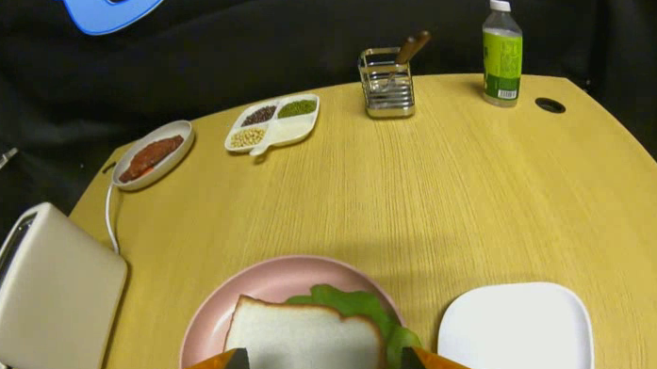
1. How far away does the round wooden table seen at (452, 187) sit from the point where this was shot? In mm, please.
333
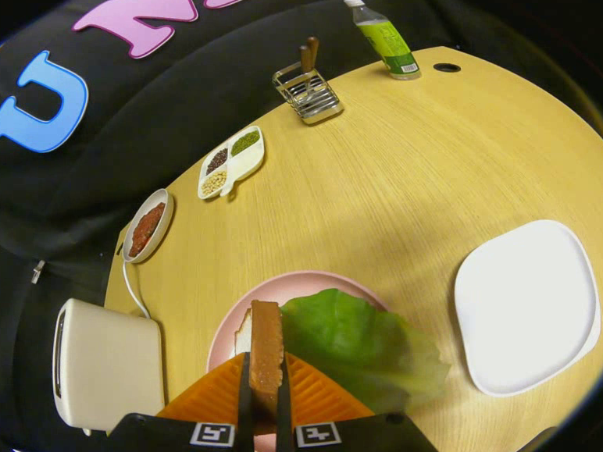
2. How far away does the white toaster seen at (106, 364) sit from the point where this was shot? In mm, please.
193
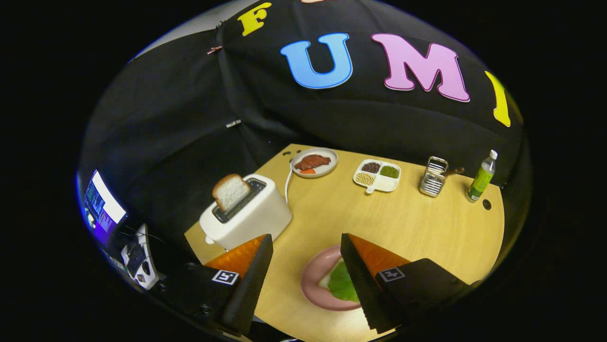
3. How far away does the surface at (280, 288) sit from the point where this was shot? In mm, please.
274
